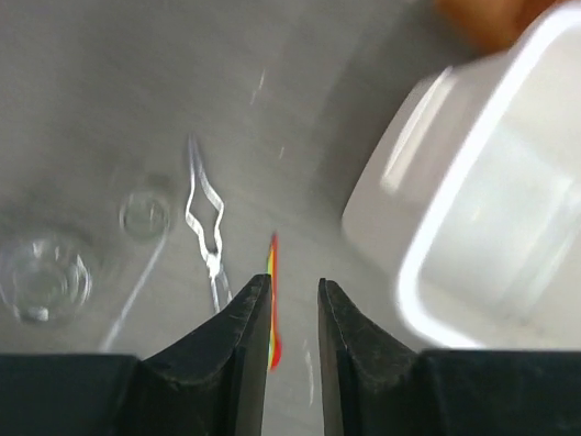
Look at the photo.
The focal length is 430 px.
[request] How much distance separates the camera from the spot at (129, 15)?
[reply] About 0.361 m.
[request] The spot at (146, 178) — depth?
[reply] About 0.388 m.
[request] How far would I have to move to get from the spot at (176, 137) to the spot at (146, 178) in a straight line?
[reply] About 0.045 m.
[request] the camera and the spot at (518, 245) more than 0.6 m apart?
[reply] Nope.
